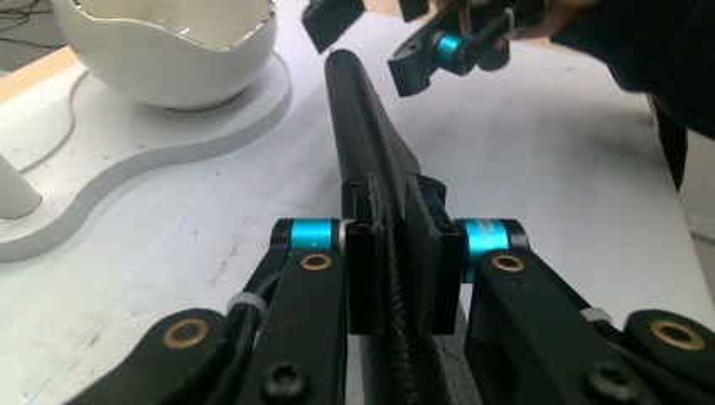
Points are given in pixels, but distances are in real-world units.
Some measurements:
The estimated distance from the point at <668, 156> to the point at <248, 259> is thirty-three centimetres.
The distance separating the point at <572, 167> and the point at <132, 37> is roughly thirty centimetres.
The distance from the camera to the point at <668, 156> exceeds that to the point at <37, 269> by ten centimetres.
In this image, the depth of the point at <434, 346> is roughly eight centimetres.
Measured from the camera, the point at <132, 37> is twenty centimetres away.
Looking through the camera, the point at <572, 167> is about twenty-seven centimetres away.
